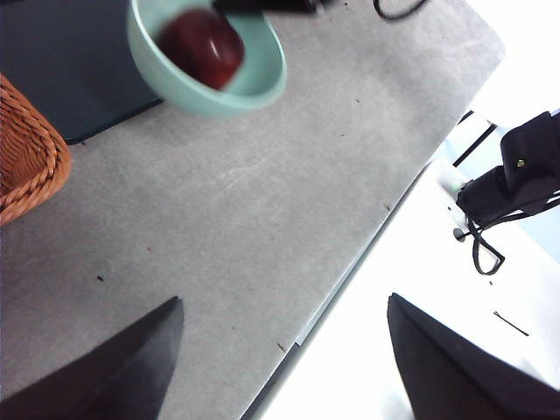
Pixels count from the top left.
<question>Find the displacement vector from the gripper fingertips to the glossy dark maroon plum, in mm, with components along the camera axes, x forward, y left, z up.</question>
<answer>(196, 71, 165)</answer>
